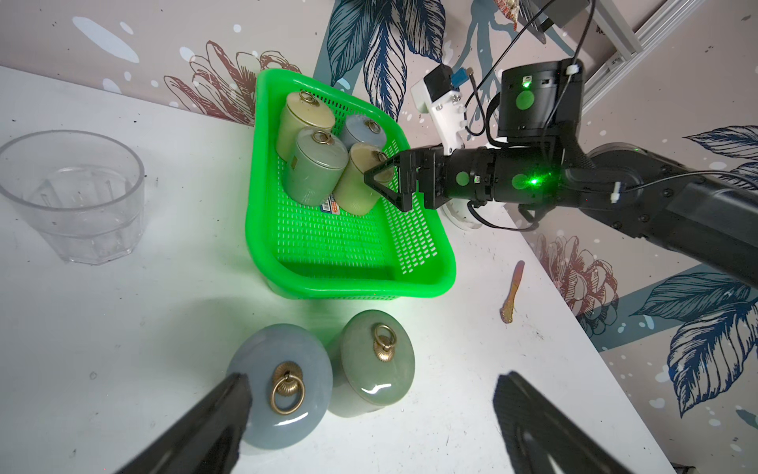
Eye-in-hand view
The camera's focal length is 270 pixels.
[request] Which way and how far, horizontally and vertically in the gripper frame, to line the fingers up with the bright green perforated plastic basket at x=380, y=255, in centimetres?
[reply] right 1.0, then down 14.2
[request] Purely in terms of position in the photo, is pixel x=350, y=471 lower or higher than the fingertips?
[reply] lower
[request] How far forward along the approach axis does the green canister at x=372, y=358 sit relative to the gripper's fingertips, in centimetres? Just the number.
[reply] 10.1
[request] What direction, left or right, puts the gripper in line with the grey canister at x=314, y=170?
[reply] left
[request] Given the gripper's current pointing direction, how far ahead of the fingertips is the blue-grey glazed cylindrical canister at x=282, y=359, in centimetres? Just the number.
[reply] 7.6
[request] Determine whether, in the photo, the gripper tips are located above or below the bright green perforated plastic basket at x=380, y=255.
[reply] below
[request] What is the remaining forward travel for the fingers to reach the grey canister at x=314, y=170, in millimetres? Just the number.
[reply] 300
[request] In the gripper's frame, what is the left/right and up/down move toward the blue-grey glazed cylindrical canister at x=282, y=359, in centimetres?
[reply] left 6.9, then down 8.2
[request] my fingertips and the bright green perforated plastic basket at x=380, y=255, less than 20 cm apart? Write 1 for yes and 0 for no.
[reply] 0
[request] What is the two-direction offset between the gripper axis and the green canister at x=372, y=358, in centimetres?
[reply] left 0.2, then down 11.1
